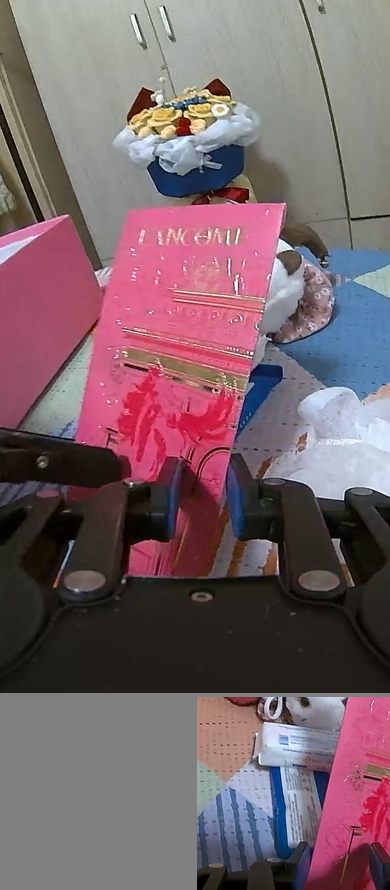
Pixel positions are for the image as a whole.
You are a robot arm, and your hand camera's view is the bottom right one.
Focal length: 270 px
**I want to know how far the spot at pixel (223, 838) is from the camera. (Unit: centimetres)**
Depth: 19.2 cm.

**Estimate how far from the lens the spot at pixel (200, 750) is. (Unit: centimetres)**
About 23.5 cm from the camera.

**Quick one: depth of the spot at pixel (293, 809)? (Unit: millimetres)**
I'd estimate 199 mm.

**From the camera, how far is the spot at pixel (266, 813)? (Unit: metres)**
Estimated at 0.215 m.

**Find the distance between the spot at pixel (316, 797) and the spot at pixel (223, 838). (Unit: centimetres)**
Best guess: 7.9 cm.

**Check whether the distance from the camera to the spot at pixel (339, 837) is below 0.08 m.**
No

